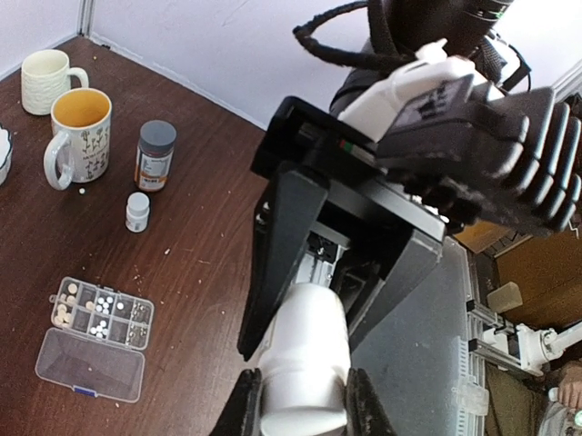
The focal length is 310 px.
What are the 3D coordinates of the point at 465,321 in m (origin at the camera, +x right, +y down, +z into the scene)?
(0.422, 0.239, 0.678)

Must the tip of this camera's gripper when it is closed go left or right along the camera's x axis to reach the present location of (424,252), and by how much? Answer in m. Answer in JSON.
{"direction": "right", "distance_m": 0.050}

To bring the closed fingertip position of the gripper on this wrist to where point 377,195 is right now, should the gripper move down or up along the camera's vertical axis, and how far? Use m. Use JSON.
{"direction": "up", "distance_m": 0.065}

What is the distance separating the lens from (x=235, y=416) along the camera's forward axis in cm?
6.6

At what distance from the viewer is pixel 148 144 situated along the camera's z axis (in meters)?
0.362

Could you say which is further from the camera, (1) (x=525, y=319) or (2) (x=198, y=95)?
(1) (x=525, y=319)

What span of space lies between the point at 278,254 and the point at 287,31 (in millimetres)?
594

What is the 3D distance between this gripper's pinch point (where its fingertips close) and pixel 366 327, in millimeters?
40

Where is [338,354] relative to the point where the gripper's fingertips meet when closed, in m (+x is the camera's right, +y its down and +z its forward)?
(0.012, -0.010, 0.003)

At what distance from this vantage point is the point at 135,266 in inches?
14.89

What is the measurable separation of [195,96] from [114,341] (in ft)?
1.704

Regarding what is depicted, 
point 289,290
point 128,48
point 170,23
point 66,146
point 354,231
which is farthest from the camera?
point 128,48

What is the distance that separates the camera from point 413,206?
12.1cm

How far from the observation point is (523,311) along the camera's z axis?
2.065 meters

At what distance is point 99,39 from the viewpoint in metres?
0.585

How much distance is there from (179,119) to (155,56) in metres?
0.254

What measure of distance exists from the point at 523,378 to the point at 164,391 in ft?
3.343

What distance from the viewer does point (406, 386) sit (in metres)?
0.494

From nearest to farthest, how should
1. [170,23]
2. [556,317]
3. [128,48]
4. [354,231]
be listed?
[354,231]
[170,23]
[128,48]
[556,317]

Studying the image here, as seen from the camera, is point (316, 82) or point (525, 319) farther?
point (525, 319)

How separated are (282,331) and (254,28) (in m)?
0.640

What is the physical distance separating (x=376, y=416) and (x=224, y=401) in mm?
353

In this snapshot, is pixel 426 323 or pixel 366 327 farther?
pixel 426 323

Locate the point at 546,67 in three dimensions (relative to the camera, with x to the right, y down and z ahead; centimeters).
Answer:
(51.5, -33.2, 43.2)

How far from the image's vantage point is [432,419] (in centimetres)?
48.0

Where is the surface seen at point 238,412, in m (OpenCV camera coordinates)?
(-0.015, 0.047, 0.067)

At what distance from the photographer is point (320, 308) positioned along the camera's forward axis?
0.363 ft
